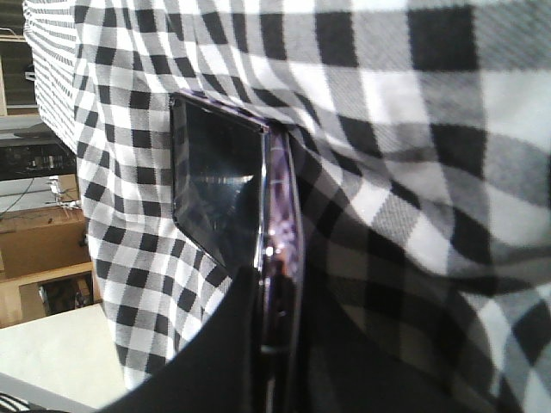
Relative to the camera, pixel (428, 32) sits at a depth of 65 mm.
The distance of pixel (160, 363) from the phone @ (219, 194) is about 122 mm.
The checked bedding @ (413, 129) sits 77 mm from the camera.
